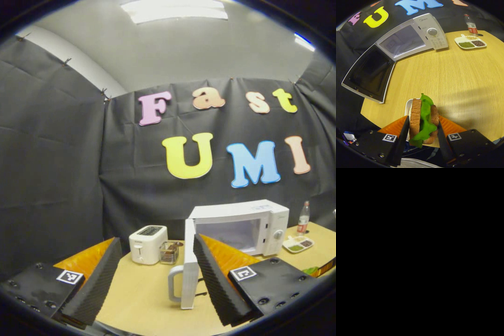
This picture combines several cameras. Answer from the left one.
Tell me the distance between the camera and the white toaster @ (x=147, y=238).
Maybe 589 mm.
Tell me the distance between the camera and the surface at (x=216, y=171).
Maybe 931 mm.
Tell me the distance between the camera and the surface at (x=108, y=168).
Maybe 1065 mm.
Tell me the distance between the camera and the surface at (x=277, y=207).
Maybe 504 mm.
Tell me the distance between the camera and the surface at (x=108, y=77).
Maybe 2127 mm.
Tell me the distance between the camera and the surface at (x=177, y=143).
Maybe 1037 mm.
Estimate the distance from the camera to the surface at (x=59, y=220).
Somewhere near 622 mm.
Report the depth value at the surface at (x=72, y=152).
The camera is 823 mm from the surface at (x=72, y=152).
